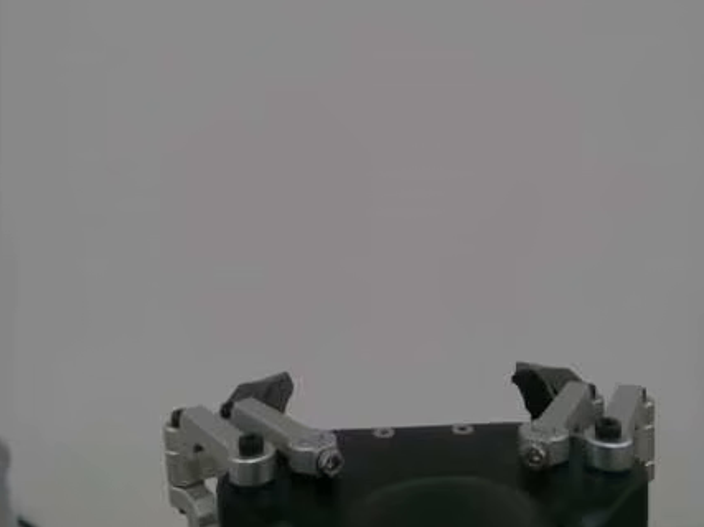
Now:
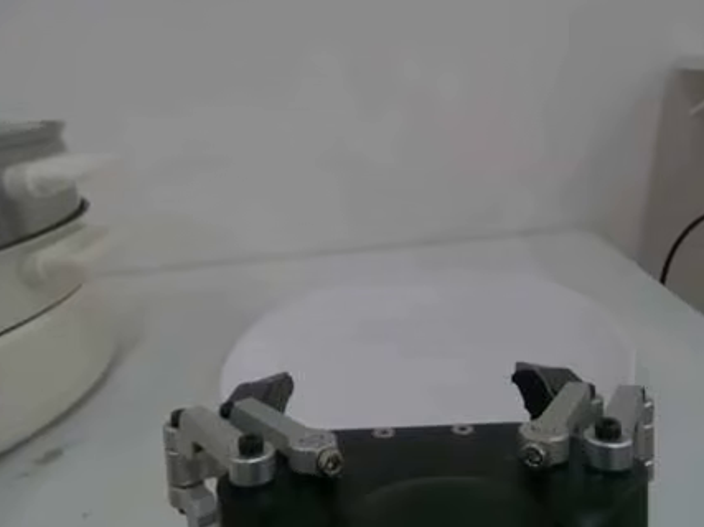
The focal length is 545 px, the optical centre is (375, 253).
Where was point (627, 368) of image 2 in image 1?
out of view
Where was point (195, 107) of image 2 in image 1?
[245, 356]
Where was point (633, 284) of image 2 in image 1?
out of view
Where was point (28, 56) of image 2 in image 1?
[42, 304]
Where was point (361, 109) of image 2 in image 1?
[476, 348]
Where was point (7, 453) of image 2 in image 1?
out of view
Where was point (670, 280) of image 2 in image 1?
out of view
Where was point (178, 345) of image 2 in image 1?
out of view
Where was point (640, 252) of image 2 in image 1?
out of view
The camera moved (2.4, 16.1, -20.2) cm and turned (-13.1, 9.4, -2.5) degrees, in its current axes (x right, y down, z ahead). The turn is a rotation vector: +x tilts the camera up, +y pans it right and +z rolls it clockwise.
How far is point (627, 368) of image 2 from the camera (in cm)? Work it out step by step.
Same point in image 1: out of view, so can't triangulate
Depth by eye ~ 41.1 cm
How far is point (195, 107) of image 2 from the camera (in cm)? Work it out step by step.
Same point in image 1: (245, 356)
Lens distortion: small
Corrected for the turn = (245, 356) rotated by (13.1, -9.4, 2.5) degrees = (147, 224)
Shift in y = 224 - 107 = 117 px
Pixels from centre = 224 - 253 = -29 px
Depth = (focal length * move down - pixels from centre * move ahead) / shift = (545 * 16.1 - (-29) * (-20.2)) / 117 = (8774.5 - 585.8) / 117 = 8188.7 / 117 = 70.0 cm
